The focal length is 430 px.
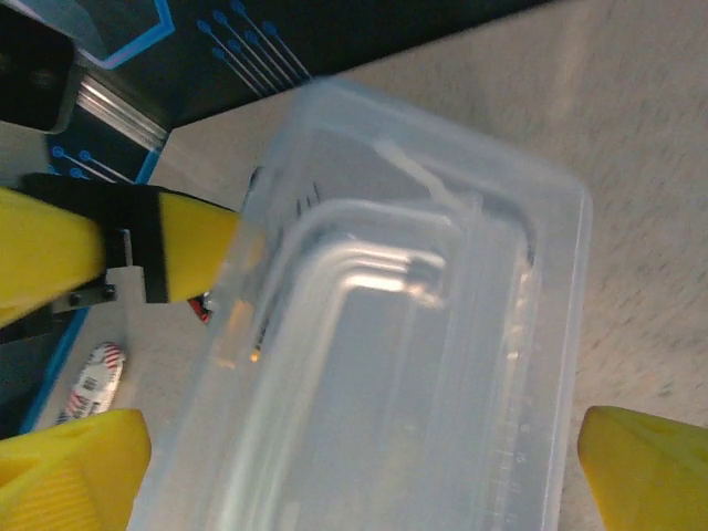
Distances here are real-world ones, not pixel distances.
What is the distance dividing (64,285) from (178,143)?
75.7 centimetres

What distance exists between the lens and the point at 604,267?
28.6cm

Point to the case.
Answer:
(420, 366)

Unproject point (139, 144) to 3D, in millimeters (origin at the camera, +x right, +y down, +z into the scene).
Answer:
(-430, -250, 857)

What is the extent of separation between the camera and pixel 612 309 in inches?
10.75

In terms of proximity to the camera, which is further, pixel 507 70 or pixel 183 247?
pixel 507 70

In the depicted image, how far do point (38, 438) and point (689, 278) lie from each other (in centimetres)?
31.3

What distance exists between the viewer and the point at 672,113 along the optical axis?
0.983ft

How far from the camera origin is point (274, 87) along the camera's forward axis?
644mm

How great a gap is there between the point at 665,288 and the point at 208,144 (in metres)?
0.662

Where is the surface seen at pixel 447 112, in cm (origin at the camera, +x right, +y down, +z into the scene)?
(9.1, -15.5, 42.6)

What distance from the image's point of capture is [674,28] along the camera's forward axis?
32.5 centimetres

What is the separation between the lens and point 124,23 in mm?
606

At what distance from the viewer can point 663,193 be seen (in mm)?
282

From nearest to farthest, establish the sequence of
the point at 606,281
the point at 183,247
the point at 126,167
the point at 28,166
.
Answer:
the point at 183,247 < the point at 606,281 < the point at 28,166 < the point at 126,167

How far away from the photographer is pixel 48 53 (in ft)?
0.567

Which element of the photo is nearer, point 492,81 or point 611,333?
point 611,333

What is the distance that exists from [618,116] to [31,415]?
91.7 cm
